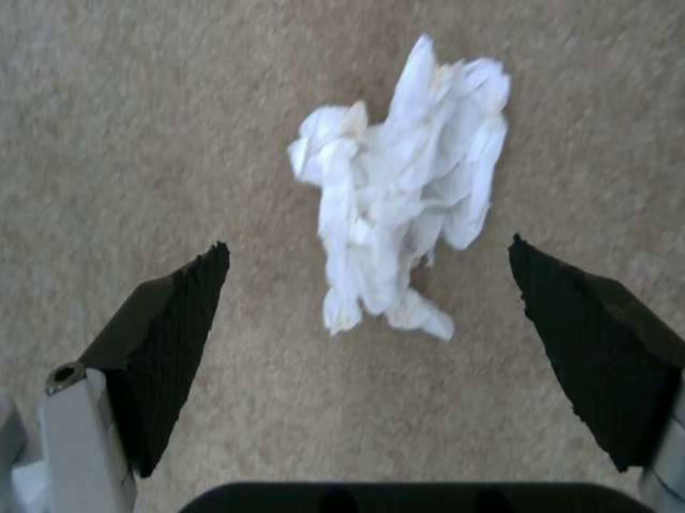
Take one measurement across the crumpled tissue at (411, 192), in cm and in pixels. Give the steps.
Actual span ≈ 8.3 cm
Opposite edges: (290, 163), (487, 211)
Span in pixels = √((487 - 290)² + (211 - 163)²) = 203 px
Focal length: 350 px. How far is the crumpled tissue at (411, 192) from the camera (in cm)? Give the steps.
Depth = focal length · actual span / span in pixels = 350 · 8.3 / 203 = 14.3 cm
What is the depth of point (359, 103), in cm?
14.1
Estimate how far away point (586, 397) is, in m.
0.086
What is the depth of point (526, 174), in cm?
14.6
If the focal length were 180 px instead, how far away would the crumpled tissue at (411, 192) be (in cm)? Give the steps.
Depth = focal length · actual span / span in pixels = 180 · 8.3 / 203 = 7.4 cm
